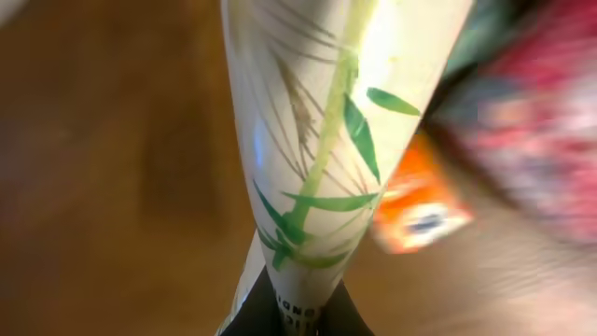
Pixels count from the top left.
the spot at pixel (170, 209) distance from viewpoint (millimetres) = 253
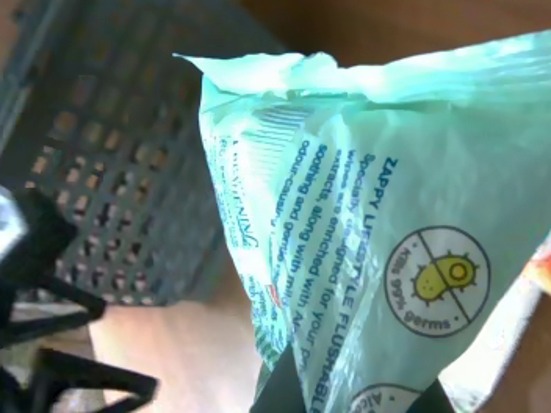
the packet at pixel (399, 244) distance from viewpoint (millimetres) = 71
